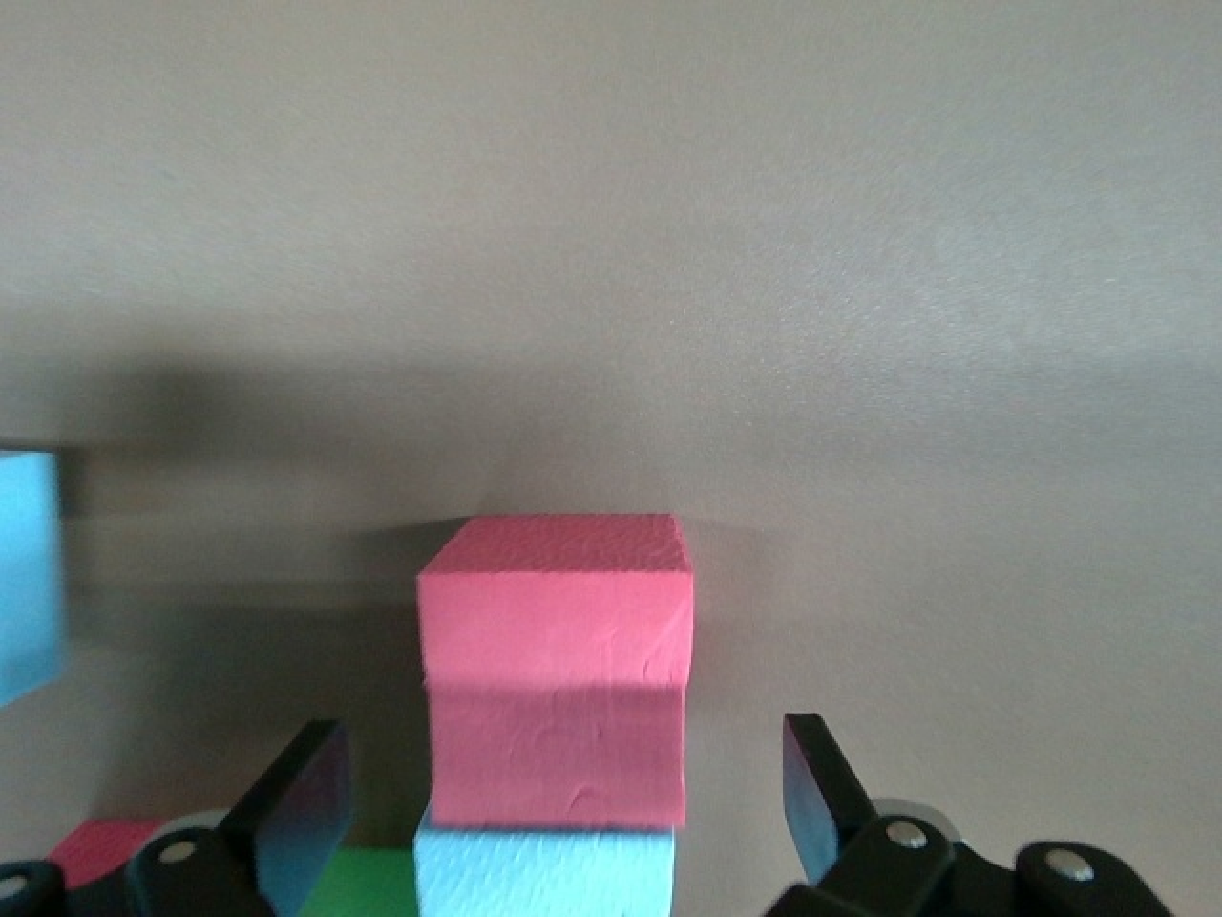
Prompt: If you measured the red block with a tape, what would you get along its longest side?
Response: 7.7cm.

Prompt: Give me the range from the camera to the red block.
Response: 15.3cm.

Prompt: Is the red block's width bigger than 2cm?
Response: Yes.

